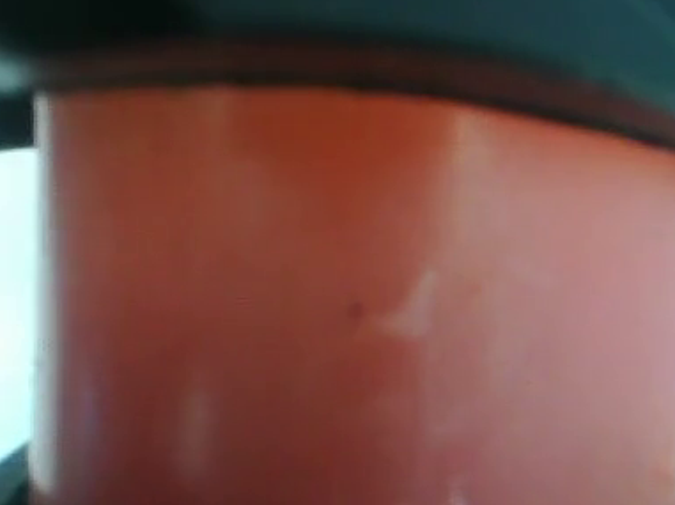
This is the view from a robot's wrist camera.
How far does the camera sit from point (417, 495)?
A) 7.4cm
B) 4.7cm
A
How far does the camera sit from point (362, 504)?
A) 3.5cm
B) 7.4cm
B
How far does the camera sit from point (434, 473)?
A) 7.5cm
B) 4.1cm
A
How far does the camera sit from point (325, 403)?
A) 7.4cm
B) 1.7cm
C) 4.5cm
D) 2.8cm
A
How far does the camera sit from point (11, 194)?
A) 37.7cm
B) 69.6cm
A
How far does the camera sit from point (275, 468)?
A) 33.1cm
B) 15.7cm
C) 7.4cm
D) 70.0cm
C
